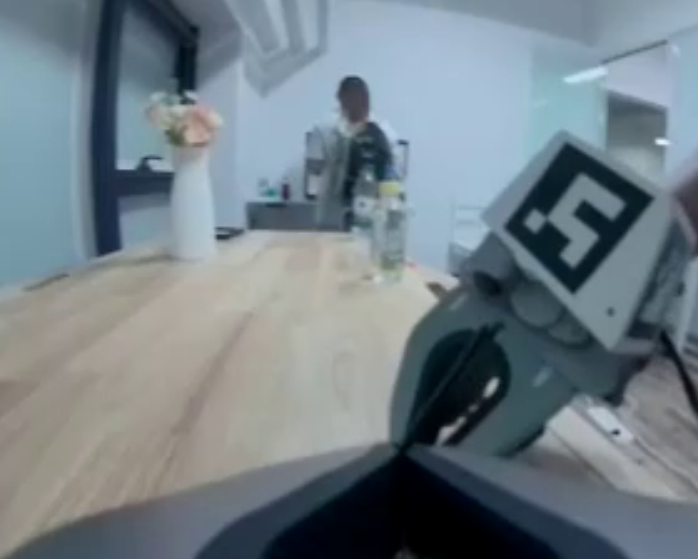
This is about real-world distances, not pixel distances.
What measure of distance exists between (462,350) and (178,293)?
481mm

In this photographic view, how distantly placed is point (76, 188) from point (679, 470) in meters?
2.461

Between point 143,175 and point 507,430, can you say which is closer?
point 507,430

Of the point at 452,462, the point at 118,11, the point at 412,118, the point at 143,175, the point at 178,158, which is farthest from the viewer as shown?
the point at 412,118

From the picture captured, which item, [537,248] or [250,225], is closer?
[537,248]

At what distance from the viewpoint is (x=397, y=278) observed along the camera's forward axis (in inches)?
26.35

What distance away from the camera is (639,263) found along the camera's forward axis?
0.376ft

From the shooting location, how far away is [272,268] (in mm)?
743

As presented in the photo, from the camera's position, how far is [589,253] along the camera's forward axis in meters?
0.132

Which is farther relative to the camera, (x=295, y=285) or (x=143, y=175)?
(x=143, y=175)

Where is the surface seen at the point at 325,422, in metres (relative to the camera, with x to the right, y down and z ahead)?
(-0.018, 0.105, 0.268)

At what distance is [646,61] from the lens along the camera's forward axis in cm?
253.8

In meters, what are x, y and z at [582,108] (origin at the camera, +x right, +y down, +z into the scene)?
(2.335, -1.742, 3.159)

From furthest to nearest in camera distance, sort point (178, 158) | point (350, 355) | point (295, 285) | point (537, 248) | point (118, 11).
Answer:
point (118, 11) → point (178, 158) → point (295, 285) → point (350, 355) → point (537, 248)

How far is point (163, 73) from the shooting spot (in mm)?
1784

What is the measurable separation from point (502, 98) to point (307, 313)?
3510 millimetres

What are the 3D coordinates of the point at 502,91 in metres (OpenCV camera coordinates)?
(1.424, -1.794, 3.129)

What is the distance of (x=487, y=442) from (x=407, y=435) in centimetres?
4.7

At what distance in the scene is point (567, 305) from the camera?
0.450 feet

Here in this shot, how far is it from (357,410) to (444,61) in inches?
141.29

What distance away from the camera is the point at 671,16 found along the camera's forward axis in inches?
79.69

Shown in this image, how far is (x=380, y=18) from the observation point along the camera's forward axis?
9.716 feet

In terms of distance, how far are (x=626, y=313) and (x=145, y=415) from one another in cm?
30.6
